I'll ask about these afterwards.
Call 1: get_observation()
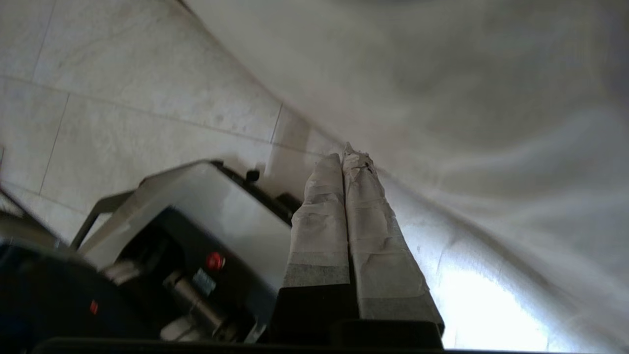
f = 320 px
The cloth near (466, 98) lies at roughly 22 centimeters from the camera.
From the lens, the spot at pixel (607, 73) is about 17 centimeters away.
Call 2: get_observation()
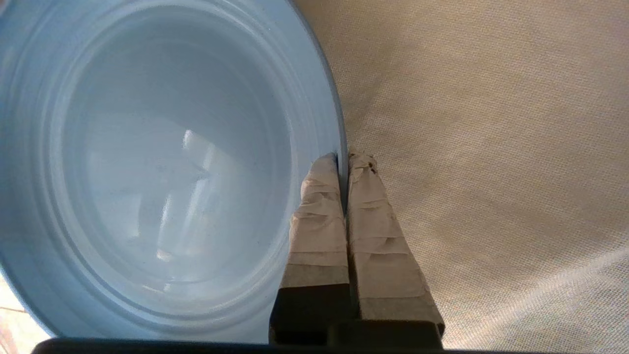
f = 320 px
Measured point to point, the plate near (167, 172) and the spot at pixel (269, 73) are 9 centimeters apart.
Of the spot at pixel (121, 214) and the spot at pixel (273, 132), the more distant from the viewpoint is the spot at pixel (121, 214).
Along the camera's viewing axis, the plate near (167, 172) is 20 centimeters out.
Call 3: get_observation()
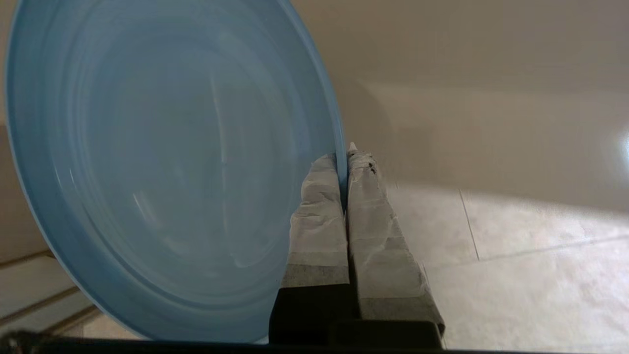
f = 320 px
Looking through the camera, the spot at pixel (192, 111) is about 19 centimeters away.
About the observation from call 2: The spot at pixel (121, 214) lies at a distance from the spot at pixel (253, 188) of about 9 centimeters.
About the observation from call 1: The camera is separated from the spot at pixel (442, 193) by 29 centimeters.
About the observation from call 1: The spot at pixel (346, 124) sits 35 centimeters from the camera.
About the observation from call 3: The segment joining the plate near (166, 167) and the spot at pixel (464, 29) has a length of 60 centimeters.
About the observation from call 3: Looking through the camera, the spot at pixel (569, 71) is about 55 centimeters away.
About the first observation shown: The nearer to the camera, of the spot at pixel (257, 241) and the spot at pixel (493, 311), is the spot at pixel (257, 241).
